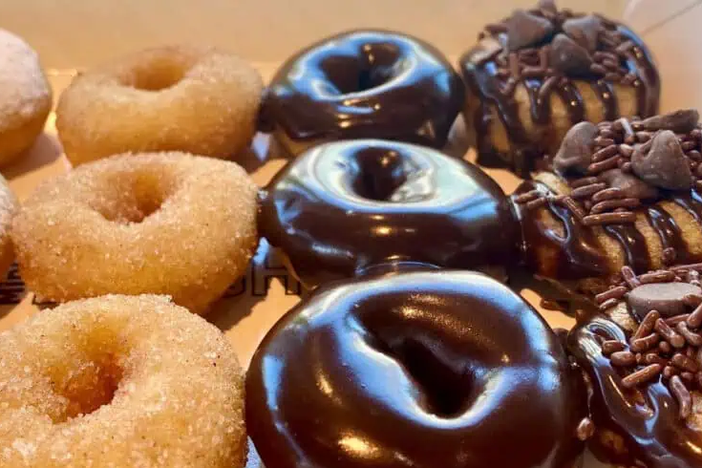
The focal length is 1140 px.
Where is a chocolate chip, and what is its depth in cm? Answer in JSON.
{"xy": [660, 299], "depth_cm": 21.5}
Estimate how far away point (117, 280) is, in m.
0.25
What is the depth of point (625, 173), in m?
0.25
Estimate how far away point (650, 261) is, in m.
0.24
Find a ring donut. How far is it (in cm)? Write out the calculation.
Position in the image: (413, 393)
Endpoints: (245, 393), (585, 396)
Apparent size = √((585 - 245)² + (396 - 393)²) = 340 px
Physical size ≈ 6.1 cm
Distance from the camera = focal length × physical size / apparent size = 1140 × 6.1 / 340 = 20.5 cm
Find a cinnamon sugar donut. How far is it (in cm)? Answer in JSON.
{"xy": [96, 419], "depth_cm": 20.8}
